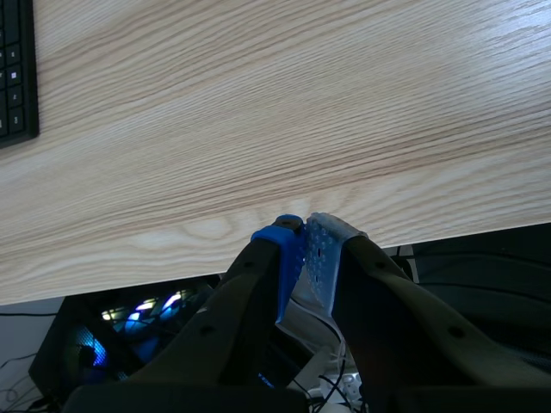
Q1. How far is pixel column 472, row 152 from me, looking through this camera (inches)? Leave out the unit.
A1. 6.1

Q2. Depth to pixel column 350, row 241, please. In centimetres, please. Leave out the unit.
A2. 9.6

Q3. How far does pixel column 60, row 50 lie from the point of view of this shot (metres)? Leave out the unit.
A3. 0.276

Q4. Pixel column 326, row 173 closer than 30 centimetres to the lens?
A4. yes

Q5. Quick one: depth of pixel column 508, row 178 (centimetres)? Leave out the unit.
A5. 15.0

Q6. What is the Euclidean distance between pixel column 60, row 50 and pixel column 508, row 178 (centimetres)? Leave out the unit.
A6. 33.1

